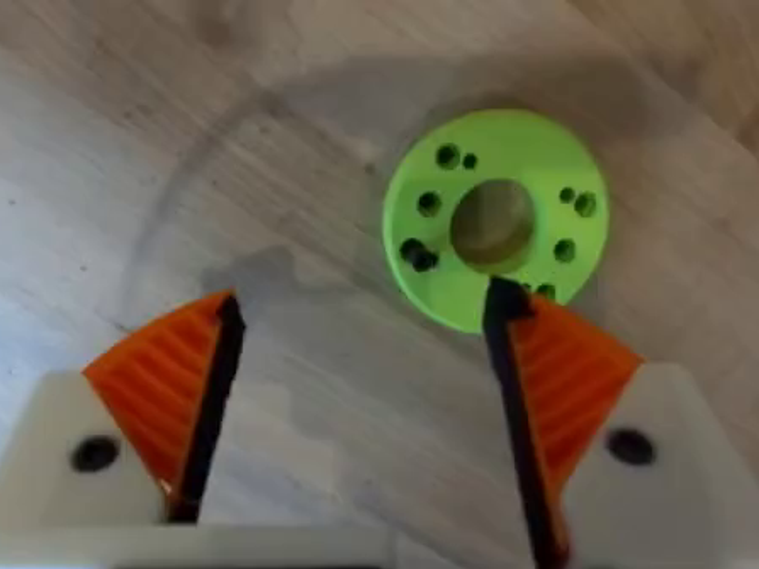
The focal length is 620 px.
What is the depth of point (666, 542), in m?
0.125
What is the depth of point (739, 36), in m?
0.251
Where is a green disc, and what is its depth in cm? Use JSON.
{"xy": [498, 145], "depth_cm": 24.1}
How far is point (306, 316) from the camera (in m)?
0.274
